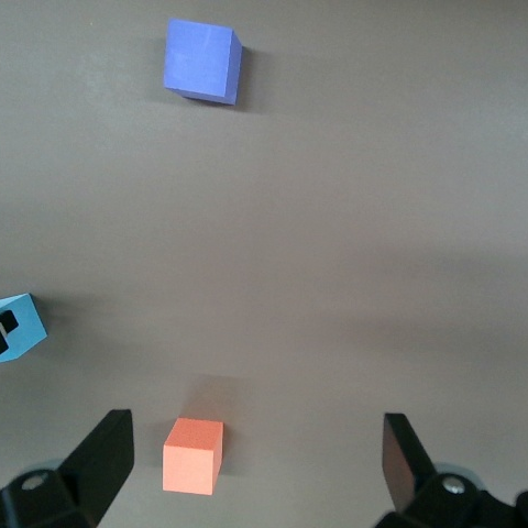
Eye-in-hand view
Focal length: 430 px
Someone wants to drag the purple block located at (201,61) to the blue block located at (15,326). Do they drag it right or left in the picture?
left
To reach the orange block located at (194,455), which way would the blue block located at (15,326) need to slide across the image, right or left?
right
Gripper should close in on the purple block located at (201,61). Down or up in the image?
up
In this photo, which way must the purple block located at (201,61) travel vertically to reach the blue block located at (15,326): up or down?
down
To reach the orange block located at (194,455), which vertical direction in the picture must the blue block located at (15,326) travel?
down
Hey, if I nudge the gripper 10 cm forward, are the fingertips going to end up past the blue block located at (15,326)?
no
